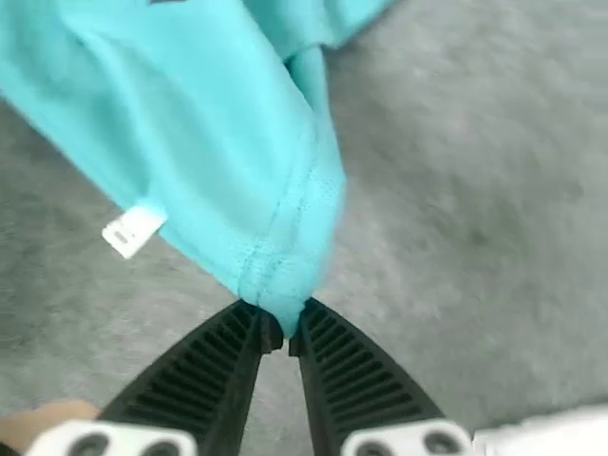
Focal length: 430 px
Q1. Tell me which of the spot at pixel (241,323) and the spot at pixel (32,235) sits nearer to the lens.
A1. spot at pixel (241,323)

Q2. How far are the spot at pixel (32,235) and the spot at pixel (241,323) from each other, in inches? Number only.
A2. 7.3

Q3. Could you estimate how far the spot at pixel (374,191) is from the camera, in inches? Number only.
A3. 10.1

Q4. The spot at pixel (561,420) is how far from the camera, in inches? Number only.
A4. 11.1

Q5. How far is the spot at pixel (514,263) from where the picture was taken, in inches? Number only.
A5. 10.8

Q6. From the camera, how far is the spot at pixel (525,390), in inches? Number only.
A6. 11.6

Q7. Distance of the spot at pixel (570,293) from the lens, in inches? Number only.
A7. 11.2

